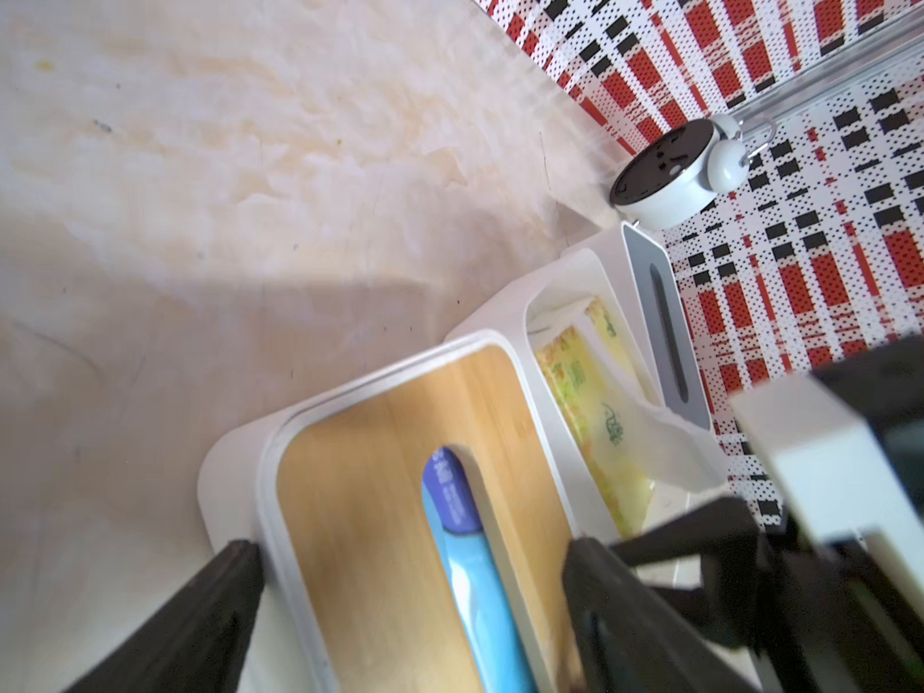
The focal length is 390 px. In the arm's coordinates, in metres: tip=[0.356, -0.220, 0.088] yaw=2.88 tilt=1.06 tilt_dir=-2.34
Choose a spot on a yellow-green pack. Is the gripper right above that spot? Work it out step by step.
Yellow-green pack: pixel (595, 408)
Spot straight below the gripper: (370, 558)
Error right in the picture ≈ 0.148 m
Error up in the picture ≈ 0.062 m
Picture right, in the arm's axes = (cos(yaw), sin(yaw)) = (cos(2.88), sin(2.88)) = (-0.966, 0.259)
Picture up, in the arm's axes = (-sin(yaw), cos(yaw)) = (-0.259, -0.966)
Move = error right × picture right + error up × picture up = 0.148 × (-0.966, 0.259) + 0.062 × (-0.259, -0.966) = (-0.159, -0.022) m
Target = tip + move = (0.356, -0.220) + (-0.159, -0.022) = (0.197, -0.242) m
Length of the move = √((-0.159)² + (-0.022)²) = 0.161 m
Lined up (within 0.02 m)? 0.161 ≥ 0.02, so no
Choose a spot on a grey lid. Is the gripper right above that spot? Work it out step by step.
Grey lid: pixel (654, 312)
Spot straight below the gripper: (370, 558)
Error right in the picture ≈ 0.274 m
Error up in the picture ≈ 0.156 m
Picture right, in the arm's axes = (cos(yaw), sin(yaw)) = (cos(2.88), sin(2.88)) = (-0.966, 0.259)
Picture up, in the arm's axes = (-sin(yaw), cos(yaw)) = (-0.259, -0.966)
Move = error right × picture right + error up × picture up = 0.274 × (-0.966, 0.259) + 0.156 × (-0.259, -0.966) = (-0.305, -0.080) m
Target = tip + move = (0.356, -0.220) + (-0.305, -0.080) = (0.051, -0.300) m
Length of the move = √((-0.305)² + (-0.080)²) = 0.315 m
Lined up (within 0.02 m)? 0.315 ≥ 0.02, so no
